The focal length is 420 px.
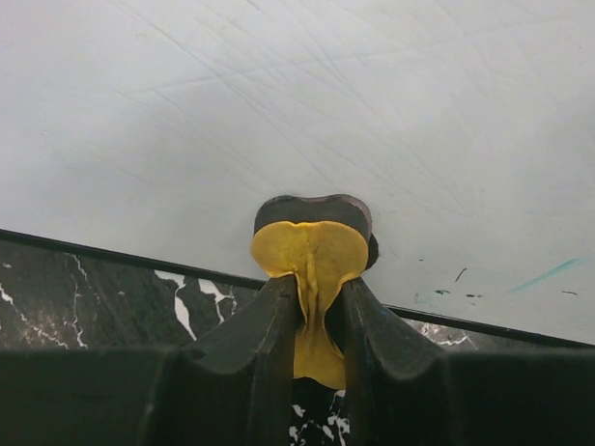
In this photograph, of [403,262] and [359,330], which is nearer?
[359,330]

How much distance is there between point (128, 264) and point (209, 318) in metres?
0.039

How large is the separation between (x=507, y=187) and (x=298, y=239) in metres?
0.088

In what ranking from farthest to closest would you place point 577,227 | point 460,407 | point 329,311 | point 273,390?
point 577,227
point 329,311
point 273,390
point 460,407

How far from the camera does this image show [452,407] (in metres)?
0.030

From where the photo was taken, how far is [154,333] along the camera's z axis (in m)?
0.168

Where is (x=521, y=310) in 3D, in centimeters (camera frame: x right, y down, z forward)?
(9.1, 3.6, 16.4)

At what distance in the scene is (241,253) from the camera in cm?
17.0

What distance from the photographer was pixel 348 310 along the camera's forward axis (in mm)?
104

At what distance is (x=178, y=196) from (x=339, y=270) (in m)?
0.080

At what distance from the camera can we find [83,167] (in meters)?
0.172

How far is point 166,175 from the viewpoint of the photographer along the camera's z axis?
170 mm

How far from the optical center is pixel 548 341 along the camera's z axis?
0.164m

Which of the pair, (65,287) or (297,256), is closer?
(297,256)

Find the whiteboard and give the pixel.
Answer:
(357, 107)

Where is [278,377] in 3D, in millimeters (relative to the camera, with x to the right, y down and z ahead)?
(-3, 28, 76)

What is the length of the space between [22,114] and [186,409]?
17.5 cm

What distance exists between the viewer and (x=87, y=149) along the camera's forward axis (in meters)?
0.171
